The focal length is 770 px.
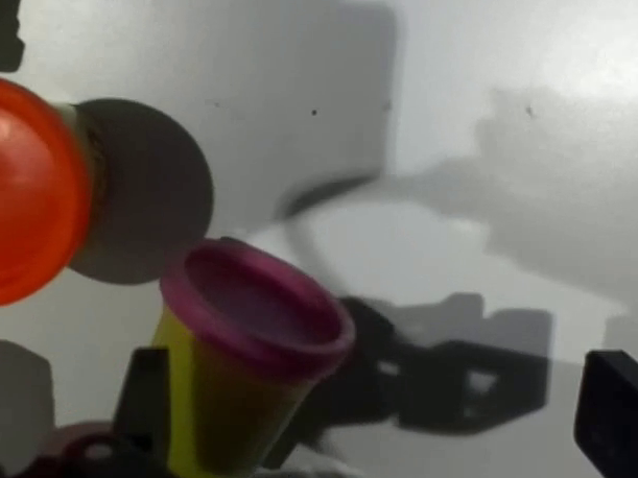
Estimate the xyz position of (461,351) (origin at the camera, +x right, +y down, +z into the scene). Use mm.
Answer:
(40, 32, 224)

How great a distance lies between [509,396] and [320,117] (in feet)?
0.317

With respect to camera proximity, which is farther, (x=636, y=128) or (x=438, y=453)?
(x=438, y=453)

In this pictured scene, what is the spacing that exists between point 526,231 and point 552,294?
2.0cm

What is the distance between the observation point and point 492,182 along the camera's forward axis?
0.213 metres

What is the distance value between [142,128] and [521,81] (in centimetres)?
10.2

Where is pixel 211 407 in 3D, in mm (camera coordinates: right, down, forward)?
(-25, 40, 176)

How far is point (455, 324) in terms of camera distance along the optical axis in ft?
0.728

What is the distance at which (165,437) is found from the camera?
0.127 m

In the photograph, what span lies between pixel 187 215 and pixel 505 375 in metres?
0.102

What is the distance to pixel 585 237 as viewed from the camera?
21.6 cm

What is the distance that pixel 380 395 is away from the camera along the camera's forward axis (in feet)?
0.744

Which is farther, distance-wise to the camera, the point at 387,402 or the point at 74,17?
the point at 387,402

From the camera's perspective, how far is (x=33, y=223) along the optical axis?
168mm

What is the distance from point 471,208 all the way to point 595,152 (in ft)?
0.112

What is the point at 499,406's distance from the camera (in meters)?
0.227

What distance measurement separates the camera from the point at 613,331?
0.728 ft

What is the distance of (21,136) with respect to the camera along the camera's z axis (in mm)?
163

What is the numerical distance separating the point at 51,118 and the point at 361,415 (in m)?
0.124

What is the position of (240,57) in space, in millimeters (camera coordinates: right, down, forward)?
(-21, -49, 207)
